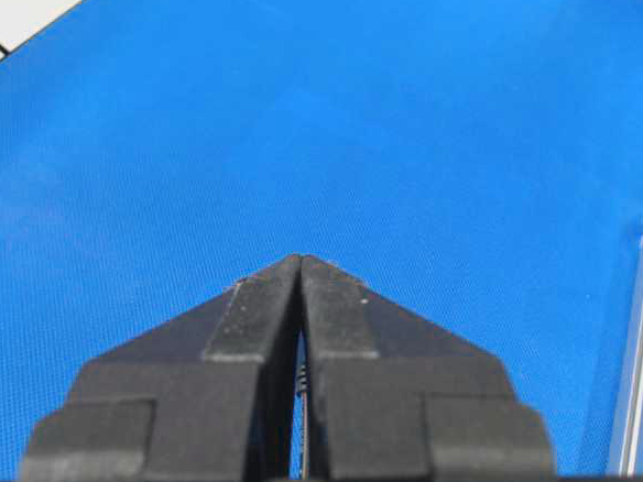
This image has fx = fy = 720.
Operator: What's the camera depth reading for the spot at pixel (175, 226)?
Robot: about 272 millimeters
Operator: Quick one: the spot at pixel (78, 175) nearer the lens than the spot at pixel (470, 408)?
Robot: nope
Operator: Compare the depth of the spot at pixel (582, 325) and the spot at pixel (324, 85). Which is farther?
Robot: the spot at pixel (324, 85)
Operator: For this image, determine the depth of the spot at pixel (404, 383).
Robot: about 84 millimeters
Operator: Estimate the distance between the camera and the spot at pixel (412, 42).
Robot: about 384 millimeters
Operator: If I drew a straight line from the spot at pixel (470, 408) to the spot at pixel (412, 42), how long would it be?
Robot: about 331 millimeters
